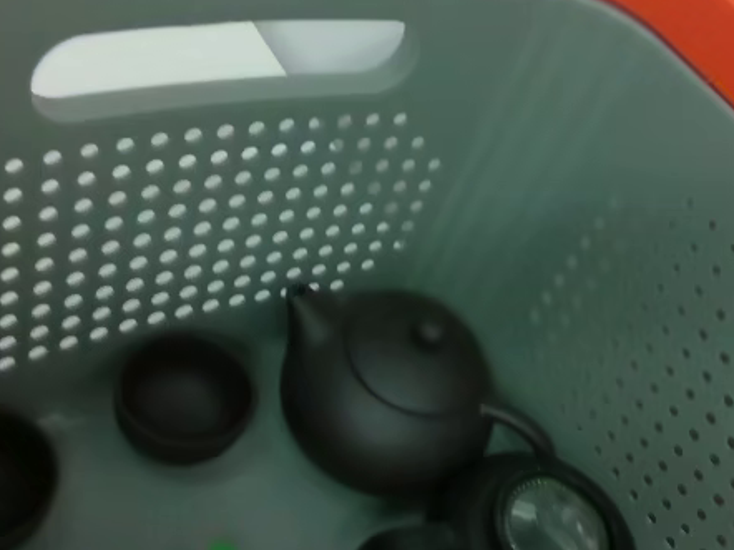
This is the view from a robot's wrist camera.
true distance pixel (342,186) to the lidded dark pot at (545,539): 137 mm.
depth at the black teapot at (384,392): 338 mm.
pixel (342,186) depth from viewpoint: 346 mm.
measured distance the black teapot at (384,392) to pixel (640,271): 95 mm.
